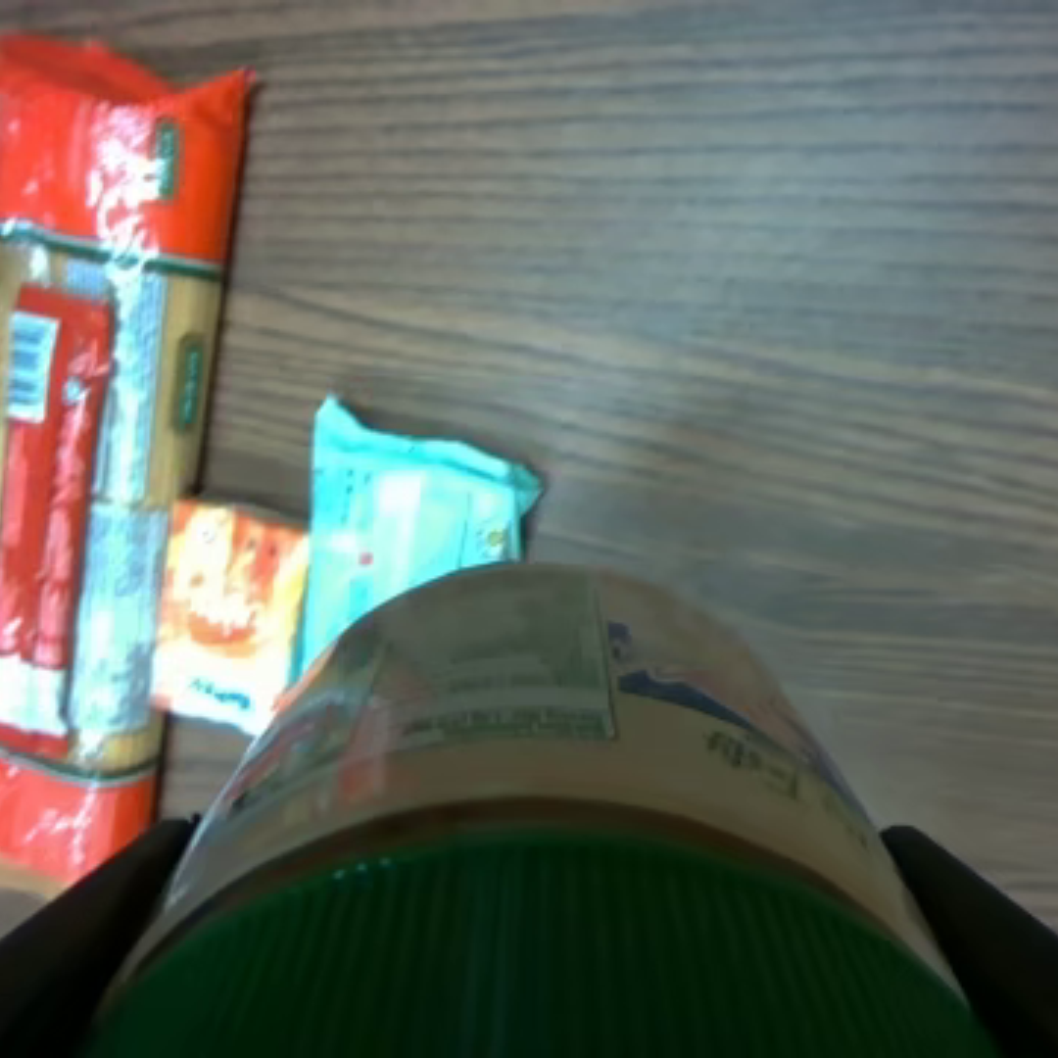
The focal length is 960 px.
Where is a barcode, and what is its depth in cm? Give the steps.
Location: (36, 327)
Edge pixels: (20, 417), (36, 315)
Size in pixels = √((36 − 20)² + (417 − 315)²) = 103 px
Physical size ≈ 3.3 cm
Distance from the camera = focal length × physical size / size in pixels = 960 × 3.3 / 103 = 30.8 cm
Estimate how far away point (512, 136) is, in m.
0.312
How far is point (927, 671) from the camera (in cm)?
31.9
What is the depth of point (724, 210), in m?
0.306
